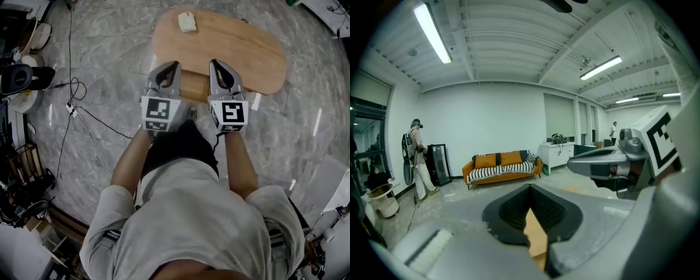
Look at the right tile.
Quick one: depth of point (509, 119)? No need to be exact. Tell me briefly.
Depth: 7 ft.
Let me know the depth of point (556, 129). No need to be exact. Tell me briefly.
Somewhere near 9 ft.
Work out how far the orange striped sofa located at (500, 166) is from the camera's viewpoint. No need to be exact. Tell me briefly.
That's 6 ft.
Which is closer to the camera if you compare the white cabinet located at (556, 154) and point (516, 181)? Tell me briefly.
Point (516, 181), it seems.
